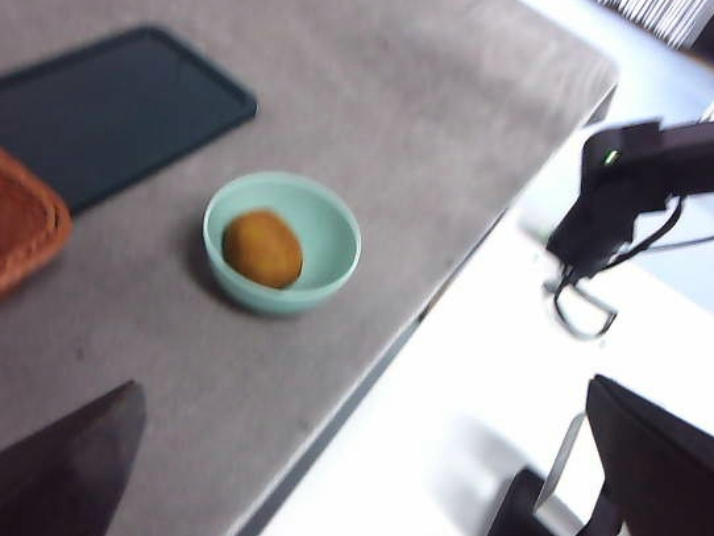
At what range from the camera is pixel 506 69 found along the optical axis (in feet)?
2.74

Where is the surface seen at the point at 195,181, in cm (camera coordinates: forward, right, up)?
(53.7, -14.4, 7.8)

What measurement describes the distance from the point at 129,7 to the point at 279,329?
0.44 metres

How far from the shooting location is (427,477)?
42.7cm

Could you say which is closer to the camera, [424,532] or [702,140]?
[424,532]

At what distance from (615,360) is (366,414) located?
0.25 meters

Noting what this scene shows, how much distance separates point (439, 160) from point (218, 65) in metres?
0.26

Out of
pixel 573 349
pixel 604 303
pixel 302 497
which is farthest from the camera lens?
pixel 604 303

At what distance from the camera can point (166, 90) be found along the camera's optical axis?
594 mm

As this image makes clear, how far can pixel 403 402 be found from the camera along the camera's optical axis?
1.504 feet

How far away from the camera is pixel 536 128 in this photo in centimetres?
76.3

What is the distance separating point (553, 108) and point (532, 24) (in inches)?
8.87

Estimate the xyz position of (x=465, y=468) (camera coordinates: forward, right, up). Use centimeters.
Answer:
(43.9, 7.9, -14.6)

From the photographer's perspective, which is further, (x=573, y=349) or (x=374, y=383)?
(x=573, y=349)

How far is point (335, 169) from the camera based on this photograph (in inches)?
23.69

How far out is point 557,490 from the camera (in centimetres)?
32.3

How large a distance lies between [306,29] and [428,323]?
0.44m

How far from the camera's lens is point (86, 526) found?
4.08 inches

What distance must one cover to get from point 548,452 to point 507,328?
0.368ft

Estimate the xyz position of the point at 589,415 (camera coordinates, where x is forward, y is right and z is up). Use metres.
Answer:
(0.122, 0.047, -0.030)

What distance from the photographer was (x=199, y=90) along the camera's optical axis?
60.9 centimetres

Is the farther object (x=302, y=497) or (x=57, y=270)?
(x=57, y=270)

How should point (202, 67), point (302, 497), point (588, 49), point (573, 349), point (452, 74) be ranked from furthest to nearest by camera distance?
point (588, 49), point (452, 74), point (202, 67), point (573, 349), point (302, 497)
